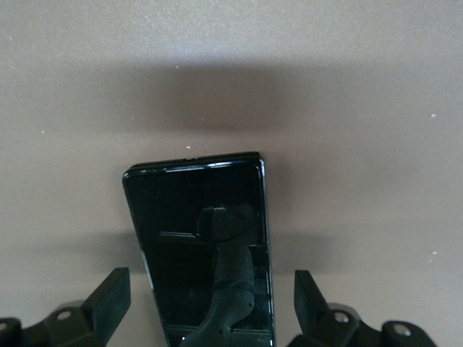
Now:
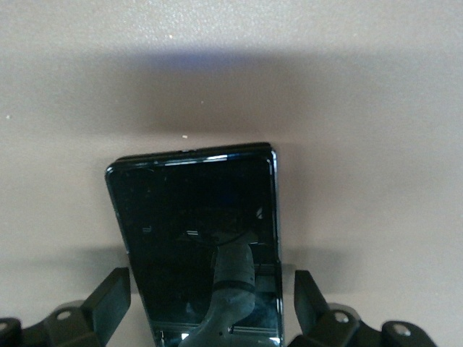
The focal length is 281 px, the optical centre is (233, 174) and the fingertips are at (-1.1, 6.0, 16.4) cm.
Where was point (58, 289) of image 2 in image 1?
[74, 272]
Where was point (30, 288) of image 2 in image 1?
[49, 271]
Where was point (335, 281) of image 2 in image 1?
[318, 264]
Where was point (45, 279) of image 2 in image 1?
[64, 263]
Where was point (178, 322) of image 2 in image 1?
[182, 310]
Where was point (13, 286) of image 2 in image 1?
[33, 269]
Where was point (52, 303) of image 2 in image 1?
[69, 285]
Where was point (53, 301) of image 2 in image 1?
[70, 283]
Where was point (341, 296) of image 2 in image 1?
[324, 277]
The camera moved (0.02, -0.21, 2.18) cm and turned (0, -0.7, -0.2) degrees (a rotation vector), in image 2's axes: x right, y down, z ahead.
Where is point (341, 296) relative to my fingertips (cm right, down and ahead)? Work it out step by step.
In image 1: (324, 277)
Lens distortion: small
Without the rotation = (324, 277) rotated by (0, 0.7, 0.2) degrees = (327, 278)
Disparity in y = 278 - 296 = -18 px
Pixels from centre = 278 - 174 = 104 px
Depth = (focal length * move down - pixels from centre * move ahead) / disparity = (281 * (-0.21) - 104 * 2.18) / (-18) = (-59.01 - 226.72) / (-18) = -285.73 / (-18) = 15.9 cm
Right of the camera = (x - centre x) * depth / focal length = (341 - 233) * 15.9 / 281 = 6.1 cm
Down from the camera = (y - centre y) * depth / focal length = (296 - 174) * 15.9 / 281 = 6.9 cm
From the fingertips = (right, down, depth) - fingertips = (6.1, 6.9, 15.9) - (-1.1, 6.0, 16.4) = (7.2, 0.9, -0.5) cm
Is that point where the fingertips would close? no
